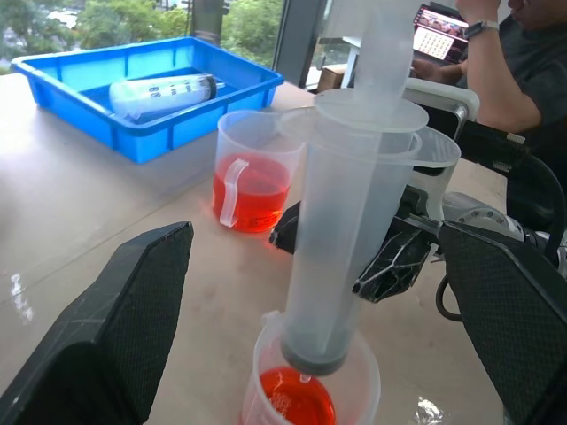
camera range to the person at <522, 63>: 30.0 inches.
the plunger seal at <316, 358> camera range: 7.3 inches.
straight-line distance the plunger seal at <316, 358> to point <510, 318>: 5.2 inches.
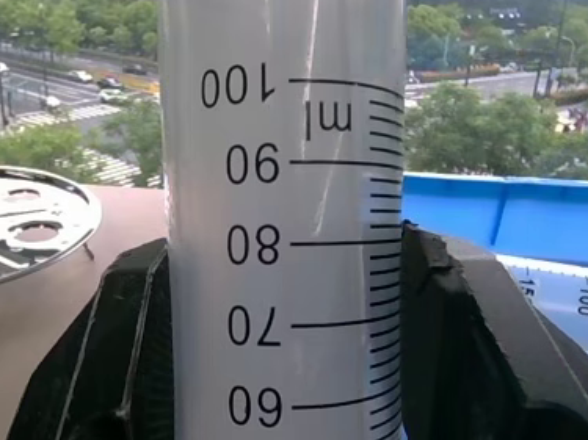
camera range to the syringe at <292, 209>: 3.1 inches.
point <35, 240> camera range: 12.8 inches.
straight-line distance point <422, 439> to the syringe at <292, 209>: 1.3 inches.
